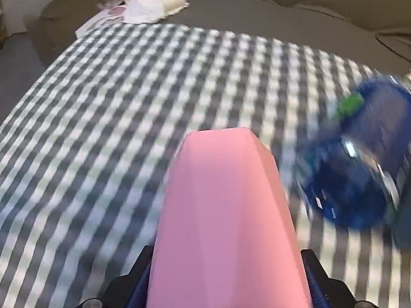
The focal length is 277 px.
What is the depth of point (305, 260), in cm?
9.9
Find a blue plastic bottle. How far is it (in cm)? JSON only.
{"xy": [363, 167], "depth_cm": 12.4}
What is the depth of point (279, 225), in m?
0.095
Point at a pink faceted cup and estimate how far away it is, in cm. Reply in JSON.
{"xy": [225, 252], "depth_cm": 8.7}
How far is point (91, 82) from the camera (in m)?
0.231
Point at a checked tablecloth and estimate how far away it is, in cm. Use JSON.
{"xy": [94, 113], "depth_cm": 21.2}
